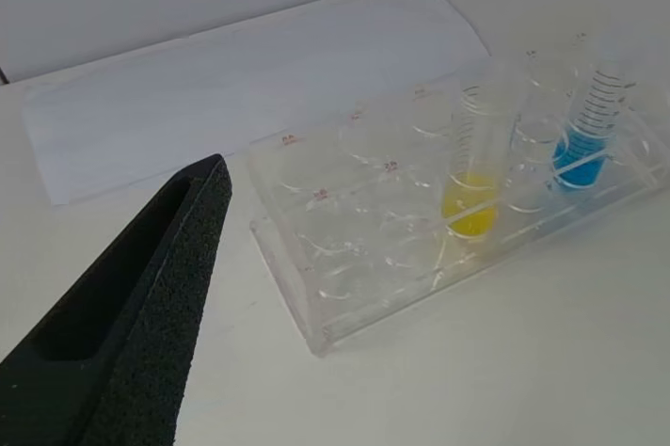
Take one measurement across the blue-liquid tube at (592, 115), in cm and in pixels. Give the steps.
Physical size ≈ 2.3 cm
Endpoints: (570, 108), (615, 122)
Size in pixels = √((615 - 570)² + (122 - 108)²) = 47 px
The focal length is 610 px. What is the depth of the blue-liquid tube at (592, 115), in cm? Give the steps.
Depth = focal length · physical size / size in pixels = 610 · 2.3 / 47 = 29.9 cm
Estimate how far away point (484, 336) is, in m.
0.320
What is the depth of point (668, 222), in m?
0.377
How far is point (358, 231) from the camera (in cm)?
34.6
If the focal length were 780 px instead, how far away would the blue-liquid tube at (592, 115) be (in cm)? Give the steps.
Depth = focal length · physical size / size in pixels = 780 · 2.3 / 47 = 38.2 cm
